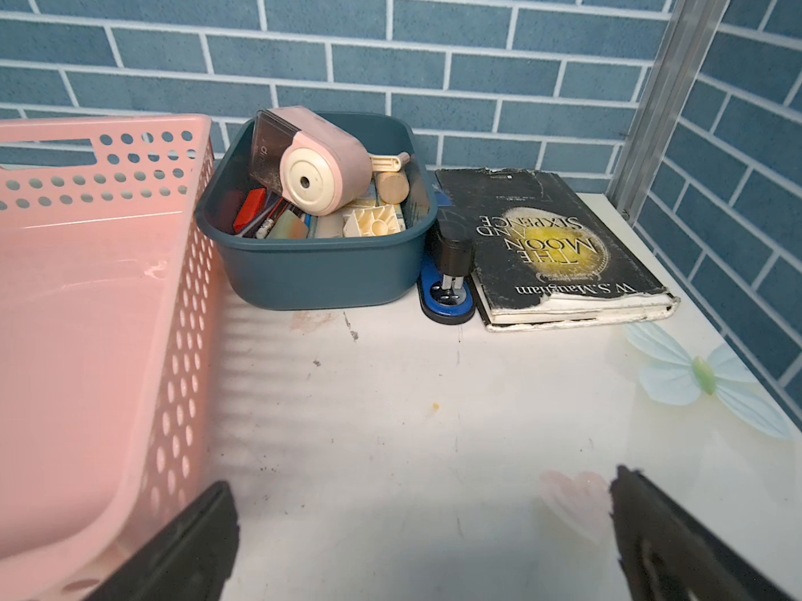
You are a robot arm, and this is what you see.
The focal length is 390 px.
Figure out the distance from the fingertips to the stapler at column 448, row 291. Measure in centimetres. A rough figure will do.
The stapler at column 448, row 291 is 21 centimetres away.
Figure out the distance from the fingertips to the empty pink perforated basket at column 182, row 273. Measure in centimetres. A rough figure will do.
The empty pink perforated basket at column 182, row 273 is 15 centimetres away.
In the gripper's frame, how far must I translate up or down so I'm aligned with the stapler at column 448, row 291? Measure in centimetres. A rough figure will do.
The up/down offset of the stapler at column 448, row 291 from the tool axis, in the gripper's own frame, is 6 centimetres down.
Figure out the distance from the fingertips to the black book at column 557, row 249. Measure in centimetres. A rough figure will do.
The black book at column 557, row 249 is 29 centimetres away.
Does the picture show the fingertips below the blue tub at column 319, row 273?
Yes.
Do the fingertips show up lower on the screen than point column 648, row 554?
No.
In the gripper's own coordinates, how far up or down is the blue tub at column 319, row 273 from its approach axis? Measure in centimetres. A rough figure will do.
The TCP, moving up or down in the gripper frame to center on the blue tub at column 319, row 273, needs to go 3 centimetres down.
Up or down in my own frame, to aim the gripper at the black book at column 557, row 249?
In the gripper's own frame, the vertical direction toward the black book at column 557, row 249 is down.
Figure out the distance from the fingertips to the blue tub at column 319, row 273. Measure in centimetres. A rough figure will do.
The blue tub at column 319, row 273 is 18 centimetres away.
